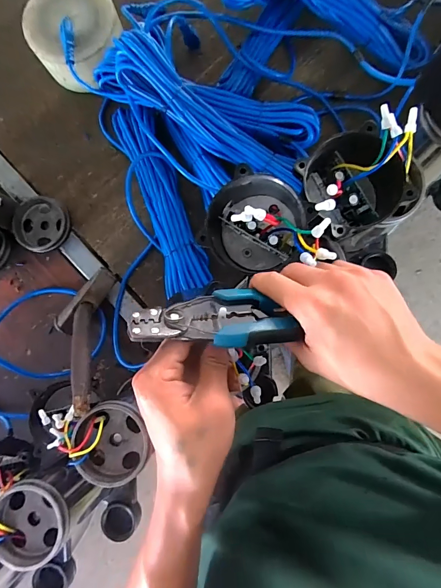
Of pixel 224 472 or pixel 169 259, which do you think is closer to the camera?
pixel 224 472

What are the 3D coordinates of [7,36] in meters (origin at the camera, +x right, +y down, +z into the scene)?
(-0.399, -0.483, 0.631)

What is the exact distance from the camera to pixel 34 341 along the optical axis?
595 mm

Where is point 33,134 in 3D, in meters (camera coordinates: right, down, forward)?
(-0.340, -0.291, 0.615)

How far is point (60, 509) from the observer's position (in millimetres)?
381

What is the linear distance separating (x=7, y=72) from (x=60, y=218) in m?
0.32

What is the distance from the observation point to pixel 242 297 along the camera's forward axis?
27.7cm

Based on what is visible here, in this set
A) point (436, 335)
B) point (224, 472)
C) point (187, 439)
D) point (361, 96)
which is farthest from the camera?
point (436, 335)

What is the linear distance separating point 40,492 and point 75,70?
24.09 inches

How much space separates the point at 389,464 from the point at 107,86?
0.62 metres

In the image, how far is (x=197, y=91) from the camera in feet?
1.63

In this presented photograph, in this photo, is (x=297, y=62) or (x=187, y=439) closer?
(x=187, y=439)

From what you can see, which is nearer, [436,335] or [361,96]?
[361,96]

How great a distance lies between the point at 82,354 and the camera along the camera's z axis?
43.8 cm

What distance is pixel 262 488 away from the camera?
0.33 meters

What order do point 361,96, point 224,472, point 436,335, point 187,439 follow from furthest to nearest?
point 436,335 → point 361,96 → point 224,472 → point 187,439

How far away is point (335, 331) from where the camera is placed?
22.6 cm

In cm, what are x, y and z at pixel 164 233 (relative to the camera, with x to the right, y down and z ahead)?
(-8.9, -9.6, 53.3)

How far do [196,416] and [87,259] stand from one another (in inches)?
17.14

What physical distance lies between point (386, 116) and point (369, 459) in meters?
0.32

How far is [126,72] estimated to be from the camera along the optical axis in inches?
18.61

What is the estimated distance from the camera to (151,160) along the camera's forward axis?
0.55m

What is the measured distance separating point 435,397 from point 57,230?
1.895 ft
